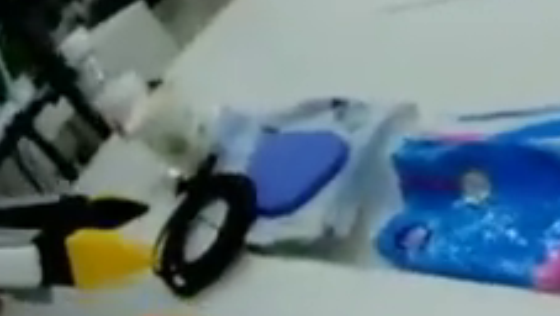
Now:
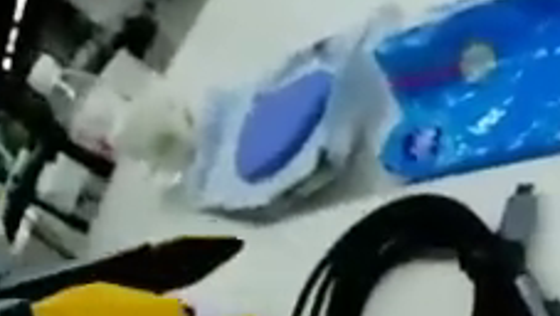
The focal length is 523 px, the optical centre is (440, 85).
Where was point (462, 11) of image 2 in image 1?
[472, 140]
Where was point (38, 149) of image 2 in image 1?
[44, 90]
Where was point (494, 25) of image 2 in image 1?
[496, 161]
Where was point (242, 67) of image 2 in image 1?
[259, 92]
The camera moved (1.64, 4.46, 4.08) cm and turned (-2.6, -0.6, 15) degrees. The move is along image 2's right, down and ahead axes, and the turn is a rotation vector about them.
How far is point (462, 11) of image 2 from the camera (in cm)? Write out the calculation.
Same point in image 1: (472, 140)
Lens distortion: small
Without the rotation = (472, 140) rotated by (2.6, 0.6, -15) degrees = (487, 106)
Disparity in y = 106 - 11 = 95 px
Pixels from centre = 106 - 85 = 21 px
Depth = (focal length × move down - pixels from centre × move ahead) / disparity = (523 × 4.46 - 21 × 4.08) / 95 = (2332.58 - 85.68) / 95 = 2246.9 / 95 = 23.7 cm
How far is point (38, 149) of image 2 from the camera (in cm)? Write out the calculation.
Same point in image 1: (44, 90)
Lens distortion: too large to triangulate
Depth by eye ≈ 67.3 cm
